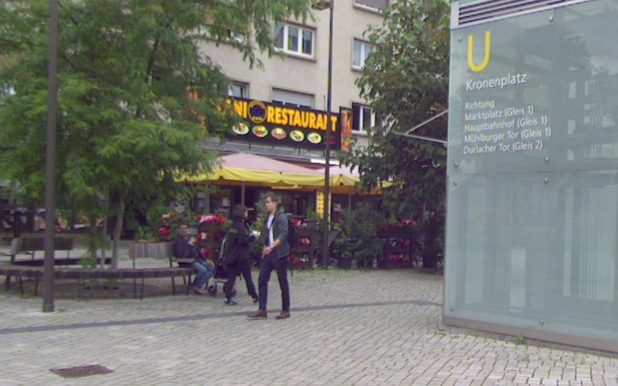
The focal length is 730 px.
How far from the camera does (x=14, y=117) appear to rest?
1148 cm

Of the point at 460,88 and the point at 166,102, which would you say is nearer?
the point at 460,88

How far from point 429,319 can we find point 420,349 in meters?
2.97

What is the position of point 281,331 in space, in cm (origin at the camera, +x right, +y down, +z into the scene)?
(-34, 178, 973)

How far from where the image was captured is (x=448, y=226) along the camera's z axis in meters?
10.2

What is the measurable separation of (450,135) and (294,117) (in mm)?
18674

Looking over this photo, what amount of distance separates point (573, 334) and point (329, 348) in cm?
294

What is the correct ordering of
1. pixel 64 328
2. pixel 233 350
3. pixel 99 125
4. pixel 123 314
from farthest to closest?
pixel 99 125 > pixel 123 314 > pixel 64 328 > pixel 233 350

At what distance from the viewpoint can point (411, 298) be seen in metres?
13.9

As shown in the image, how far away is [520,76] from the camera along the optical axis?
926 cm

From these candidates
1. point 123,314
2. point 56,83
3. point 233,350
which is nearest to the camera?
point 233,350

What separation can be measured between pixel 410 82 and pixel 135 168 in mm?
7204

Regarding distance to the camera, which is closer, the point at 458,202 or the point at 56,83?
the point at 458,202

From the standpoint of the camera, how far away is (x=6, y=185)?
13593mm

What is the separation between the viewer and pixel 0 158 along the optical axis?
1178cm

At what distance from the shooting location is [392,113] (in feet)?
64.1

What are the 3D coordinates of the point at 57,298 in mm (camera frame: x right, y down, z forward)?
(-3992, 1650, 12182)

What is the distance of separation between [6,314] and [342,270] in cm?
1009

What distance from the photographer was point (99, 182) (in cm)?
1281

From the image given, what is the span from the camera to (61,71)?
12.3 m

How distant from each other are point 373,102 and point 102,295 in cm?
1072

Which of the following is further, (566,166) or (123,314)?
(123,314)

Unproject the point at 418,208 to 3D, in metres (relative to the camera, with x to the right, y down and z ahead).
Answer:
(2.98, 0.40, 19.63)
